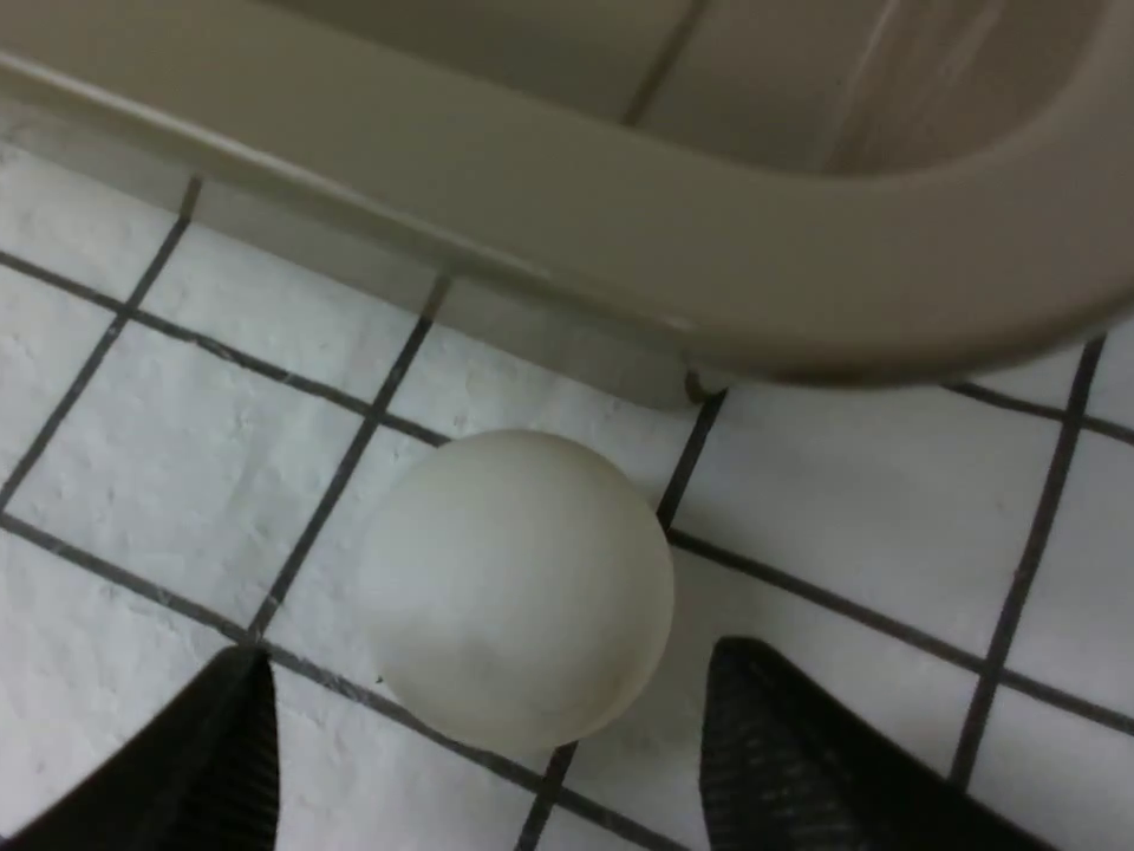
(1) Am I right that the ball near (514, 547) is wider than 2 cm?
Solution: Yes
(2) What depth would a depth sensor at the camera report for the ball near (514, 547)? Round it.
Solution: Approximately 12 cm
